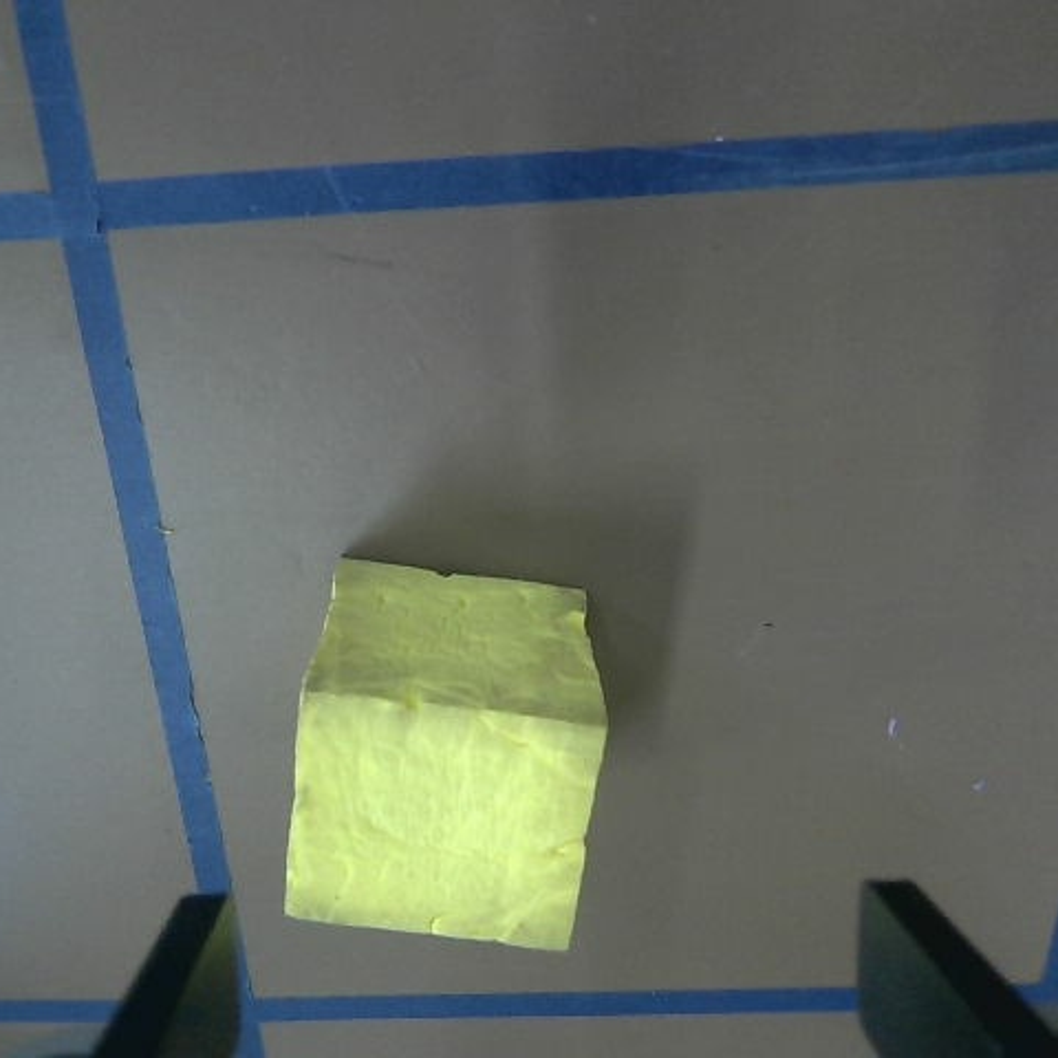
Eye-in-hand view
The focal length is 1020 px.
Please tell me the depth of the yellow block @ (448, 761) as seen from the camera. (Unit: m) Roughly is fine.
0.20 m

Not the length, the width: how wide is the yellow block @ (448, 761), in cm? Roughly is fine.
6 cm

